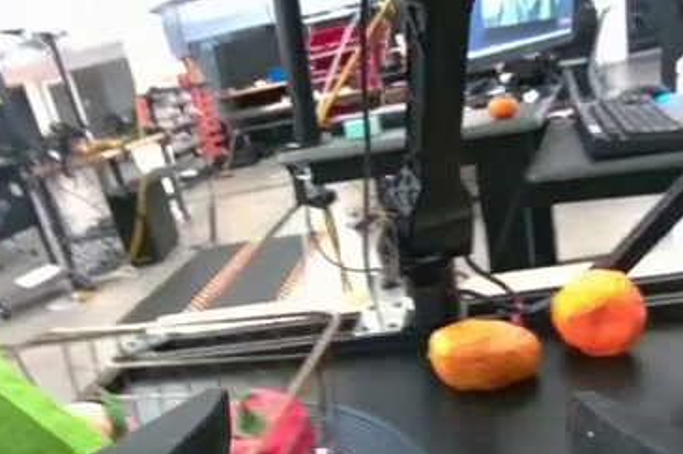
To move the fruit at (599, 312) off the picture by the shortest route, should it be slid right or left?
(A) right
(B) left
A

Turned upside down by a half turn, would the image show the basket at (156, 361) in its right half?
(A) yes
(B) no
A

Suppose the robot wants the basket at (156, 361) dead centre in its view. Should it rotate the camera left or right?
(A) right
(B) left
B

